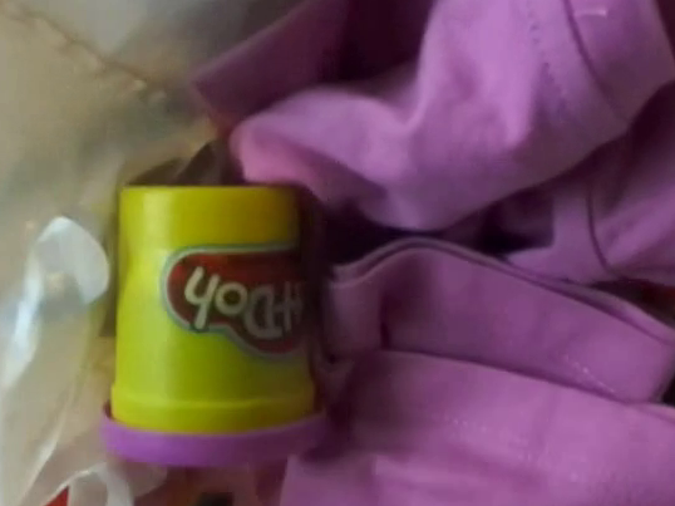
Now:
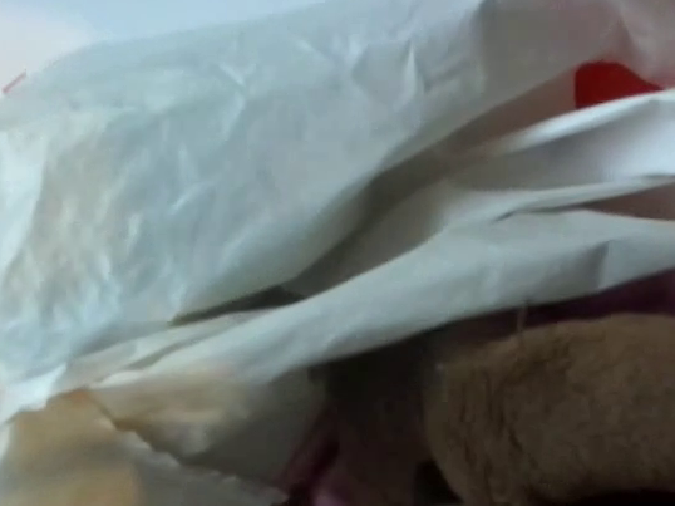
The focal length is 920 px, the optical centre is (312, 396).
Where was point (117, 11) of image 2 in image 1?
out of view
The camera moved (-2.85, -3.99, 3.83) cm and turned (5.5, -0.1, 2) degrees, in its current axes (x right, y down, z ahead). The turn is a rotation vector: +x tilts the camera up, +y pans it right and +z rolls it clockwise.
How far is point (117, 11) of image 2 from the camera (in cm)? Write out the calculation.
Same point in image 1: out of view, so can't triangulate
Depth ≈ 21.3 cm
